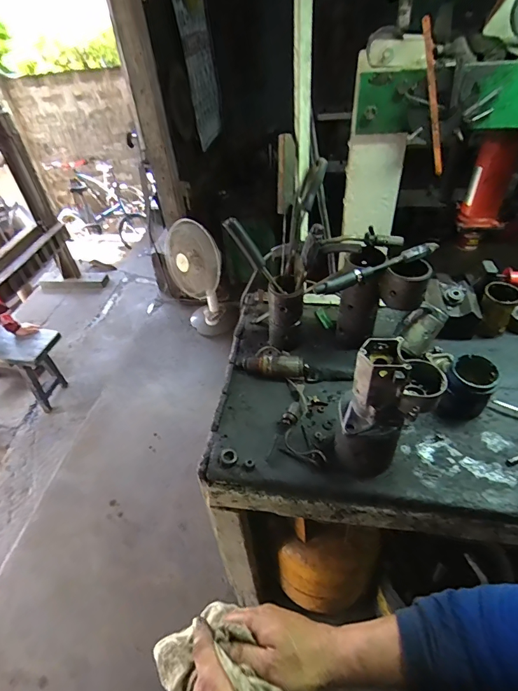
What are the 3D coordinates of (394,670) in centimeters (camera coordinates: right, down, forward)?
(12.8, 30.6, 36.3)

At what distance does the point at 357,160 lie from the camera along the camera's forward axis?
3.070 feet

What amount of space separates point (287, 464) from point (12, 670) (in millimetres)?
1218

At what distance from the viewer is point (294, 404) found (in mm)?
834

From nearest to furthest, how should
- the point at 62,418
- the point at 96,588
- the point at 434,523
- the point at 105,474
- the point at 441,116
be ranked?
the point at 434,523, the point at 441,116, the point at 96,588, the point at 105,474, the point at 62,418

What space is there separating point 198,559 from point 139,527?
0.984ft

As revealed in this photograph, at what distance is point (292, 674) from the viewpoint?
0.365 metres

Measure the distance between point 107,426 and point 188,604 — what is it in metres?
0.926

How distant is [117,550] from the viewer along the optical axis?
1.418 meters

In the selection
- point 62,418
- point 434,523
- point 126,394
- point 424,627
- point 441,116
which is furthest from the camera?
point 62,418

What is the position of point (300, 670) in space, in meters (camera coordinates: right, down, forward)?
(0.039, 0.310, 0.368)

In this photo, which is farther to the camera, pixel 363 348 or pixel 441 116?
pixel 441 116

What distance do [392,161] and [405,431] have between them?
2.081 feet

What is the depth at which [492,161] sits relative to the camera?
1051 mm

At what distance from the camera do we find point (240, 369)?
0.929m

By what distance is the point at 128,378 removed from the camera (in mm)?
2072

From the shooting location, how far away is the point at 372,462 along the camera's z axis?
69.6 centimetres

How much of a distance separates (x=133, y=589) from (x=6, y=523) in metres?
0.864

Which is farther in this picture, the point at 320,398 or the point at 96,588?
the point at 96,588

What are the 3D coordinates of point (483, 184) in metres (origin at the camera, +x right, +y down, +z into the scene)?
(0.622, -0.445, 1.068)

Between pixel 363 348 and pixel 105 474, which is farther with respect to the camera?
pixel 105 474

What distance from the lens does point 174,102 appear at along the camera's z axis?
6.472ft

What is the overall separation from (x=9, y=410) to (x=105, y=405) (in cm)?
74.9
